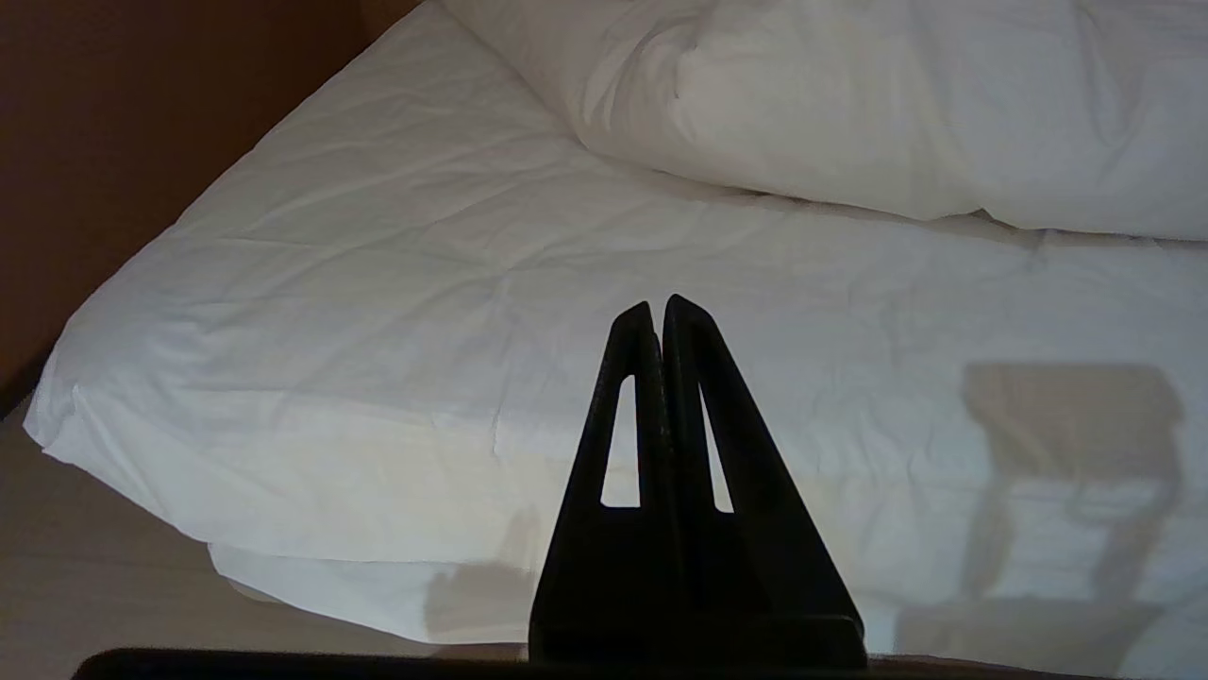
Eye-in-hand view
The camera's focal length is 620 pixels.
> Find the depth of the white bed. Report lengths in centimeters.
47.0 cm
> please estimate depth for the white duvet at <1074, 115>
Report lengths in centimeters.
44.3 cm
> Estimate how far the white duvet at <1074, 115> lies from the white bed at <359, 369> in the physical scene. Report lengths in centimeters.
55.8 cm
